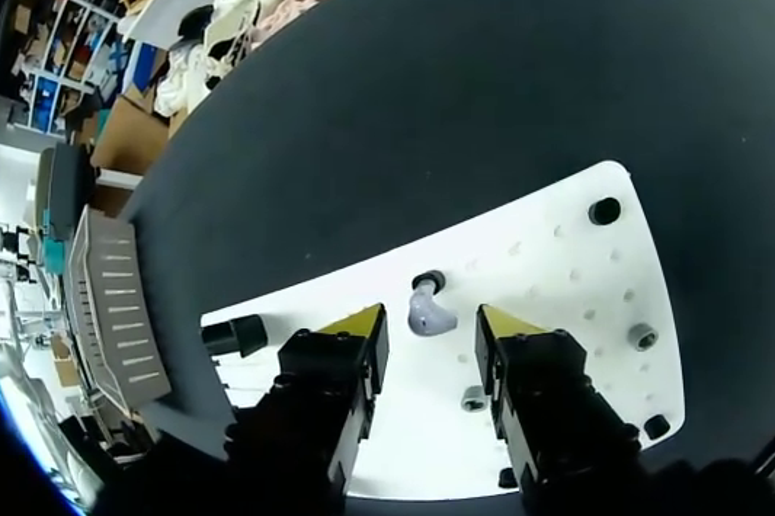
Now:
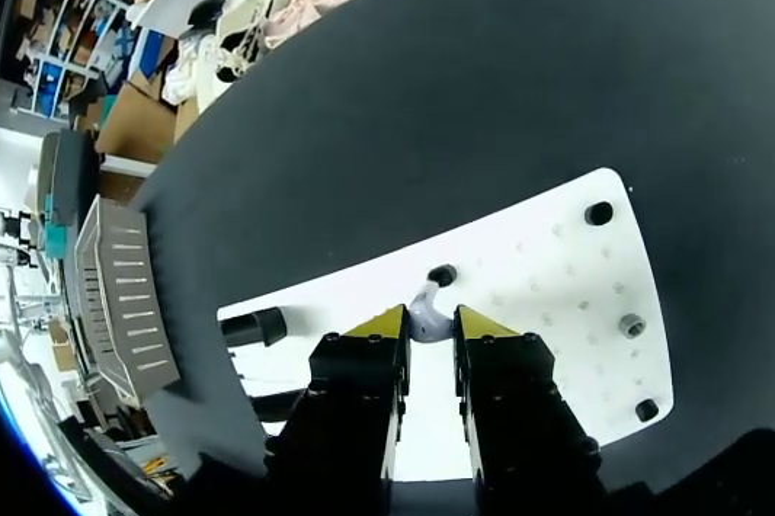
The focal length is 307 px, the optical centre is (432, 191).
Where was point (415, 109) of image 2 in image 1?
[401, 104]
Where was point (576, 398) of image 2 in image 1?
hidden
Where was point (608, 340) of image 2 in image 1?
[616, 353]
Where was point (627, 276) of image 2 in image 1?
[637, 282]
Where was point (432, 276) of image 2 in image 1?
[416, 284]
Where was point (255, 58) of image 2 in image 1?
[242, 62]
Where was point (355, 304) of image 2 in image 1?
[338, 314]
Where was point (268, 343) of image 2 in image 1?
[245, 353]
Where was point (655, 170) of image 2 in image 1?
[662, 164]
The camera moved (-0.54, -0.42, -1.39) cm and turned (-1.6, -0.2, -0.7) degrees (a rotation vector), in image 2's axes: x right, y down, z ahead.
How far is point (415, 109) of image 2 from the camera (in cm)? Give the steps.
In image 1: (401, 104)
Lens distortion: small
Corrected for the turn = (401, 104) rotated by (1.6, 0.2, 0.7) degrees = (403, 94)
Shift in y = 94 - 109 = -15 px
Pixels from centre = 94 - 191 = -97 px
Depth = (focal length * move down - pixels from centre * move ahead) / shift = (307 * (-0.42) - (-97) * (-1.39)) / (-15) = (-128.94 - 134.83) / (-15) = -263.77 / (-15) = 17.6 cm
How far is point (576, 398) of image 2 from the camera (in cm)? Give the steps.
In image 1: hidden, so can't triangulate
Estimated depth: about 12.4 cm
